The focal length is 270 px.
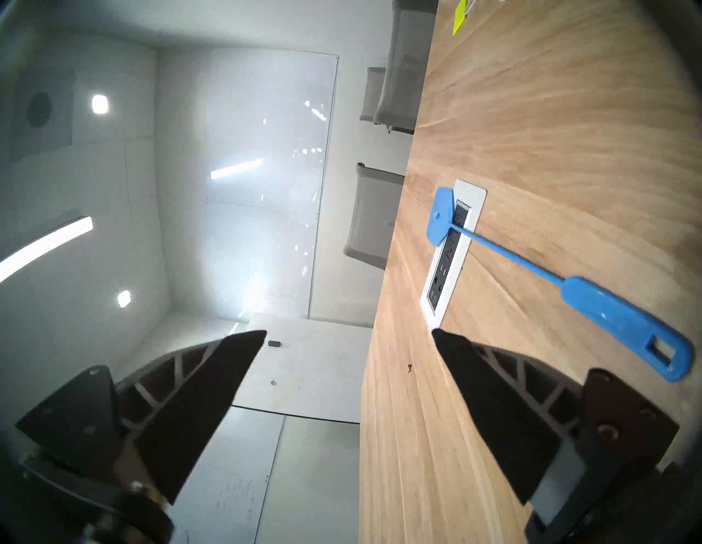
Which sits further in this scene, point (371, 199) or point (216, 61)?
point (216, 61)

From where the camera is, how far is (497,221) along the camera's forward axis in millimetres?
299

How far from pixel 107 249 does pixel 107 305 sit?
1.821 ft

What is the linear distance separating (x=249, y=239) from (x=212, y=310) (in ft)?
3.94

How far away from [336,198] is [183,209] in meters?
1.74

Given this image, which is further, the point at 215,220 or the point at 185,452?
the point at 215,220

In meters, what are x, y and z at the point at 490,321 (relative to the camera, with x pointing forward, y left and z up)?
(0.282, -0.158, -0.061)

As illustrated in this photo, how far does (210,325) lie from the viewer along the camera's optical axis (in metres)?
3.26

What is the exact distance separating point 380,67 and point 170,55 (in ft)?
6.79

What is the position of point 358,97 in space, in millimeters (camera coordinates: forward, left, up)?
(2303, -97, 1517)

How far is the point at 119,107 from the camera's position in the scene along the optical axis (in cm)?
192.6

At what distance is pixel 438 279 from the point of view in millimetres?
457

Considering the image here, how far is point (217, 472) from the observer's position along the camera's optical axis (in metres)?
1.75

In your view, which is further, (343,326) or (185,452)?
(343,326)

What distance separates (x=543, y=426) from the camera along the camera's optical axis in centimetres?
5.3

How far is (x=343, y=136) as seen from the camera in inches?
96.61

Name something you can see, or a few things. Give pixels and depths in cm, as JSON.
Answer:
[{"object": "bug", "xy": [409, 367], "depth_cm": 54.4}, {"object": "blue fly swatter", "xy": [608, 312], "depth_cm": 14.0}]

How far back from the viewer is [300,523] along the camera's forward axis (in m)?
1.53
